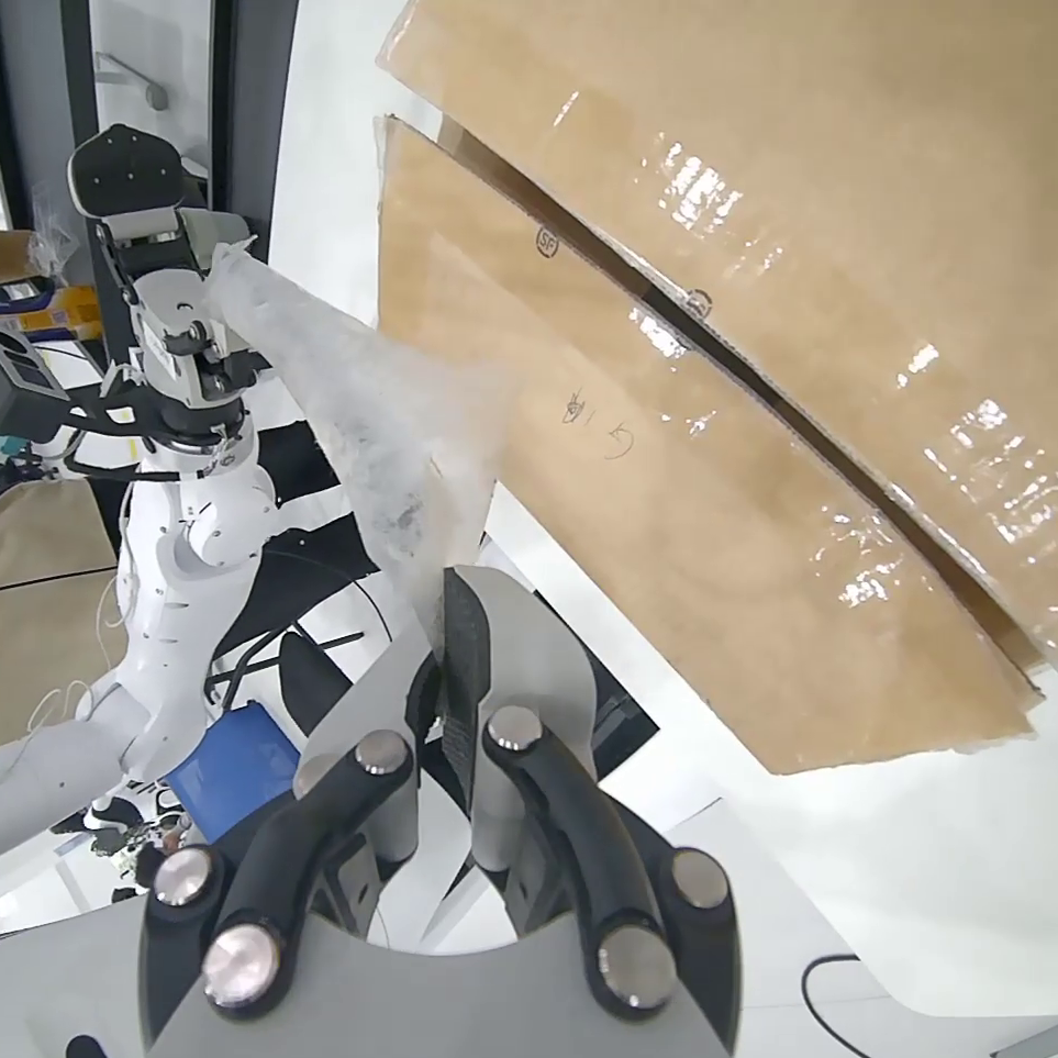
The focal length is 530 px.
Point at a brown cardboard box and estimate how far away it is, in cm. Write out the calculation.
Pixel: (784, 598)
Edge pixels: (385, 165), (925, 750)
Span in the image = sqrt((925 - 385)**2 + (750 - 165)**2) = 796 px
Real span ~ 31.0 cm
Depth = focal length * real span / span in the image = 530 * 31.0 / 796 = 20.6 cm
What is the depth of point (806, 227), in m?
0.139
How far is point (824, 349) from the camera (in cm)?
14.6
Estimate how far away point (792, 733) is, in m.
0.223
